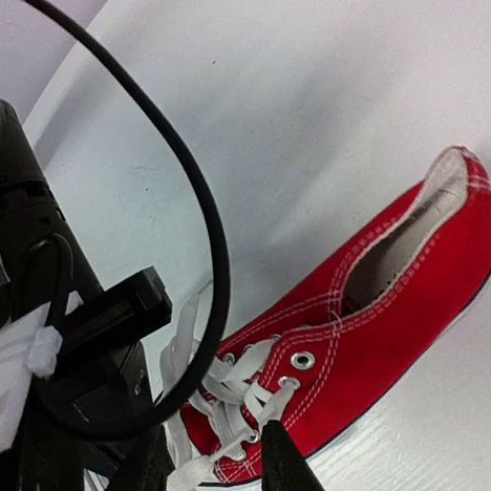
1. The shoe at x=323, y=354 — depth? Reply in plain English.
Roughly 13.8 cm from the viewpoint.
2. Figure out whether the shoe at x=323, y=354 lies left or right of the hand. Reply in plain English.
Right, that's it.
